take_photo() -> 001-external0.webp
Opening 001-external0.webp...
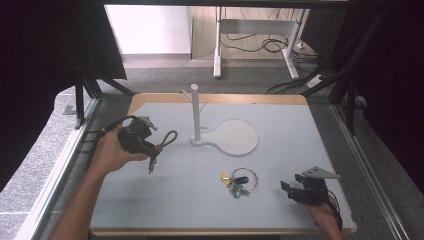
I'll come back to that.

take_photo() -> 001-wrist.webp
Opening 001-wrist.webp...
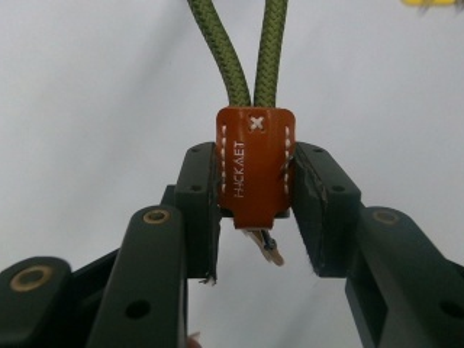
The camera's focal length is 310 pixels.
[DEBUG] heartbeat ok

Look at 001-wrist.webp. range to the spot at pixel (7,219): 226 mm.
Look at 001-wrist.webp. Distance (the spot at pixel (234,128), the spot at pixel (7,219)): 212 mm.
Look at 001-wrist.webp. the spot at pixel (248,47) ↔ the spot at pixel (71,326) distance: 224 mm.
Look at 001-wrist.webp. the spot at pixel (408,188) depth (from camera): 235 mm.
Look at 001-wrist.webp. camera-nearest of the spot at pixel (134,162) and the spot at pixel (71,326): The spot at pixel (71,326).
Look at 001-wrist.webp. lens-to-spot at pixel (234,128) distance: 99 mm.
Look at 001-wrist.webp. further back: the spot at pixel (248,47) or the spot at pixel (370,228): The spot at pixel (248,47).
